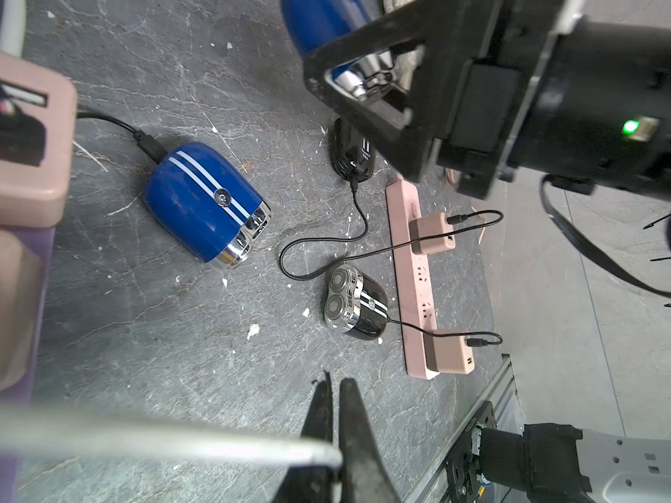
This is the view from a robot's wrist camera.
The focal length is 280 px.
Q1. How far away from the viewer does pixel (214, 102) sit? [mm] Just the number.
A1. 211

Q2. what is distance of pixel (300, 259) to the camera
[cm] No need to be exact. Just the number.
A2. 25

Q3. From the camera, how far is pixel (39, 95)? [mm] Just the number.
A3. 84

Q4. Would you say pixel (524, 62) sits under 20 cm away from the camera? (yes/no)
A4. Yes.

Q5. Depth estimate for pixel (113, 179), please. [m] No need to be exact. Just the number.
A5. 0.16

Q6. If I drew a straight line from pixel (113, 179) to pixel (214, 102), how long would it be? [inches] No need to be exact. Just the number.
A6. 4

